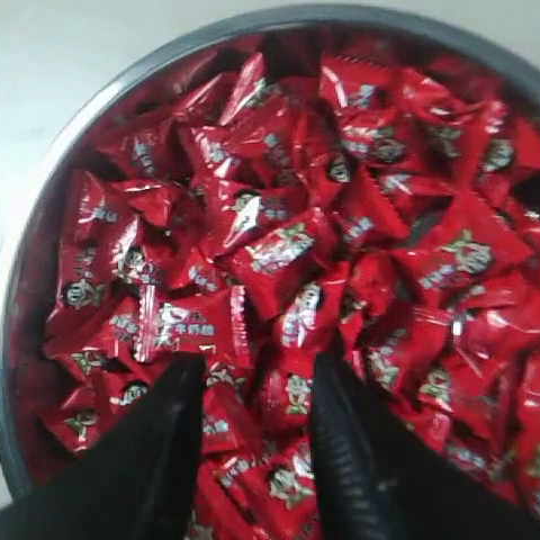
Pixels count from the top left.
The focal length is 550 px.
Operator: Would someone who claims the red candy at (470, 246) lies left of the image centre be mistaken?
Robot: yes
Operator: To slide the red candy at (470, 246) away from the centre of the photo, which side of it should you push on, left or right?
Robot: left
